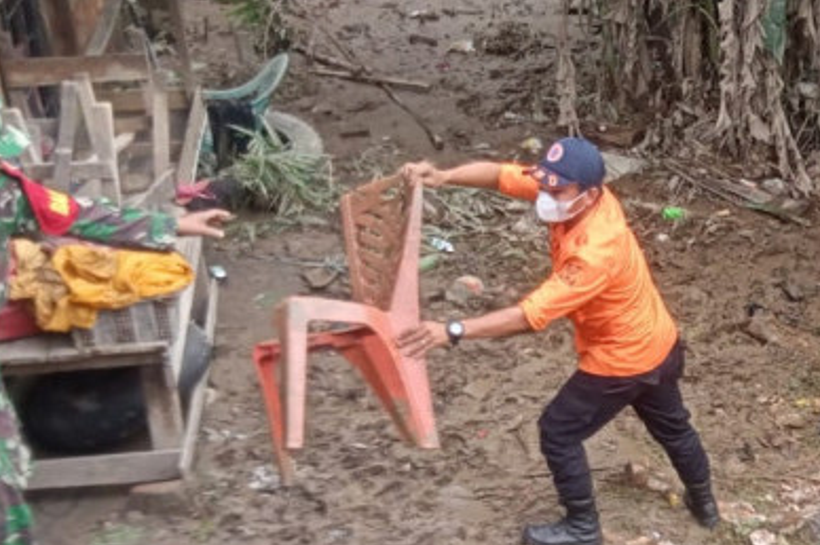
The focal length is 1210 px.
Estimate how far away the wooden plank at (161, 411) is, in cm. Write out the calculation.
Opposite edges: (157, 363), (169, 449)
True size ≈ 33.0 cm
Apparent size = sqrt((169 - 157)^2 + (449 - 363)^2) = 87 px
Distance = focal length * true size / apparent size = 1210 * 33.0 / 87 = 459.0 cm
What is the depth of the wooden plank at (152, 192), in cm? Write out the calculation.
Opposite edges: (127, 204), (174, 170)
True size ≈ 23.2 cm
Apparent size = sqrt((174 - 127)^2 + (204 - 170)^2) = 58 px
Distance = focal length * true size / apparent size = 1210 * 23.2 / 58 = 484.0 cm
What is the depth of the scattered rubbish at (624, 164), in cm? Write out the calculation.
Opposite edges: (605, 165), (646, 165)
True size ≈ 25.4 cm
Apparent size = 646 - 605 = 41 px
Distance = focal length * true size / apparent size = 1210 * 25.4 / 41 = 749.6 cm
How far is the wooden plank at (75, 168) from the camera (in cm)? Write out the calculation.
Opposite edges: (26, 171), (110, 169)
True size ≈ 33.1 cm
Apparent size = sqrt((110 - 26)^2 + (171 - 169)^2) = 84 px
Distance = focal length * true size / apparent size = 1210 * 33.1 / 84 = 476.8 cm
